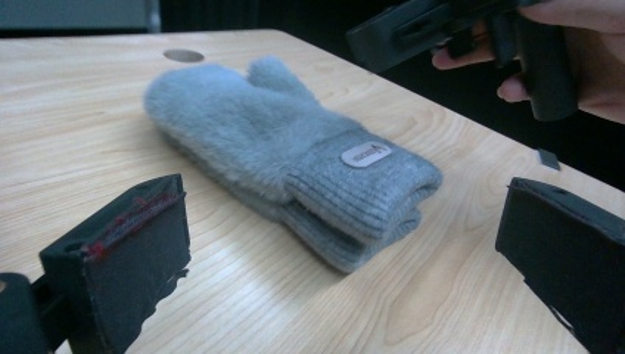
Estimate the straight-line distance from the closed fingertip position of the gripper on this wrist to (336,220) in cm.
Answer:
6.2

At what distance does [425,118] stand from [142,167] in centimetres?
33.4

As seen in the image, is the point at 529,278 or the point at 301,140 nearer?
the point at 529,278

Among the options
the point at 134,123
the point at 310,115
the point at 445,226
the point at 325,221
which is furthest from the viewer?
the point at 134,123

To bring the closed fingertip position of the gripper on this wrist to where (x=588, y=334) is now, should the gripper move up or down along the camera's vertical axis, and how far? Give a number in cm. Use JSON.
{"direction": "down", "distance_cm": 2.5}

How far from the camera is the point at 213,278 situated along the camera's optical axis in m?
0.171

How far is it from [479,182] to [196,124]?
0.264 metres

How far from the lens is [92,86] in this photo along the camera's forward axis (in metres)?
0.305

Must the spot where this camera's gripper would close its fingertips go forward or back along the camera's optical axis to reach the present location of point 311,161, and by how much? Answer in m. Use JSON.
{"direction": "forward", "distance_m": 0.078}

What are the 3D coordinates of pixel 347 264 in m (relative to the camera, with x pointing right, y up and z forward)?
(0.019, -0.049, 0.180)

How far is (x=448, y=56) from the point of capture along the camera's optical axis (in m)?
0.223

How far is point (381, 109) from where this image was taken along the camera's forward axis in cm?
40.8

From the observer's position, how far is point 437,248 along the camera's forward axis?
226mm

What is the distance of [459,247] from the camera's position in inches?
9.12

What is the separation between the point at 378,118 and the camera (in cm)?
38.4

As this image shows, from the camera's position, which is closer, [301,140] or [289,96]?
[301,140]

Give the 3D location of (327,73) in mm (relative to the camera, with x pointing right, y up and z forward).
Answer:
(23, 156, 479)

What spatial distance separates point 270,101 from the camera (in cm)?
21.5

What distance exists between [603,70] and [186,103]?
0.867ft

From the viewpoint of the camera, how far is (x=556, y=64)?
0.644 feet

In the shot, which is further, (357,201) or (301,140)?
(301,140)

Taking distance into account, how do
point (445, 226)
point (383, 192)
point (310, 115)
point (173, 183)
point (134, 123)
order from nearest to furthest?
point (173, 183), point (383, 192), point (310, 115), point (445, 226), point (134, 123)

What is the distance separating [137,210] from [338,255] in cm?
13.1

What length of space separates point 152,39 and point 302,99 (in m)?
0.329

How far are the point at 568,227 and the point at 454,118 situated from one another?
1.329 ft

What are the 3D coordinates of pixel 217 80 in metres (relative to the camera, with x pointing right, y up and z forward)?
(-0.069, 0.070, 0.232)

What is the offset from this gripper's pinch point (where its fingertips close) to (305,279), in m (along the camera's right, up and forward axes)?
(-0.013, -0.051, 0.069)
